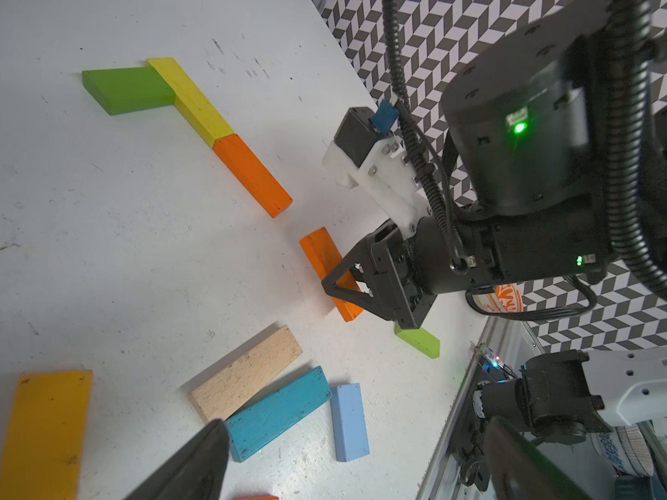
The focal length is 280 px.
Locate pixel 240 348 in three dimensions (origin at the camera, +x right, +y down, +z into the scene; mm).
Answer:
(-79, 80, 237)

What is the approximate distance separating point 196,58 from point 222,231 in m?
0.215

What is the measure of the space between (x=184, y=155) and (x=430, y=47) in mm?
516

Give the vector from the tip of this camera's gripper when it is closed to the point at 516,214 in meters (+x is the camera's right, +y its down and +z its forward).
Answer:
(0.092, -0.072, 0.051)

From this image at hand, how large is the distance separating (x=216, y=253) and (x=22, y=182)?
5.09 inches

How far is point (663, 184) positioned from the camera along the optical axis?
0.368ft

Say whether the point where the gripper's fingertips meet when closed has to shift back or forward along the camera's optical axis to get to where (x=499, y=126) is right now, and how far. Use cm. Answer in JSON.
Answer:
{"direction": "forward", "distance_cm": 2.6}

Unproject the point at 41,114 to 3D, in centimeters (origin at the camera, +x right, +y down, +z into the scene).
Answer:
(-21.9, -9.5, 22.3)

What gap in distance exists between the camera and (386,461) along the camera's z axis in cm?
27.3

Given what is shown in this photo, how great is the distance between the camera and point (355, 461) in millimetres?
256

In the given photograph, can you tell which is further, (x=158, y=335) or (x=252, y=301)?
(x=252, y=301)

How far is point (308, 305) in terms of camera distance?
0.296m

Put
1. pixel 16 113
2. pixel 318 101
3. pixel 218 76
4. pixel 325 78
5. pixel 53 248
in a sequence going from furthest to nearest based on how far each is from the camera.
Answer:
pixel 325 78, pixel 318 101, pixel 218 76, pixel 16 113, pixel 53 248

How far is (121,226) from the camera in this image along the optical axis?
0.222m

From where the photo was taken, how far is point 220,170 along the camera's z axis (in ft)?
0.980

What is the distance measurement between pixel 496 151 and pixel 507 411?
33.7cm

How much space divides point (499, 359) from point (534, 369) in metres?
0.137

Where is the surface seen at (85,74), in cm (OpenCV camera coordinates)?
(-20.2, -13.3, 24.3)

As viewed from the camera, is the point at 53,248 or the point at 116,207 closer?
the point at 53,248

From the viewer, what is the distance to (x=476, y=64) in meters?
0.133

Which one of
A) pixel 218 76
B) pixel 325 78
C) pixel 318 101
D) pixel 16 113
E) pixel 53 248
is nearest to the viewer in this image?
pixel 53 248

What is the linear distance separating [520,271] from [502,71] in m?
0.100

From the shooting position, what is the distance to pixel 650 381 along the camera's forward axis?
0.785 feet

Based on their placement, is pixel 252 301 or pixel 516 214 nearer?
pixel 516 214

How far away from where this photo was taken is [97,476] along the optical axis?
0.160m

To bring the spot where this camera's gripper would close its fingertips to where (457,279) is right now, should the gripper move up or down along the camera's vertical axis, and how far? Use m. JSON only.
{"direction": "up", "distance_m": 0.036}

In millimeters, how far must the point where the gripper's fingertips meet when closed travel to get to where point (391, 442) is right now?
245
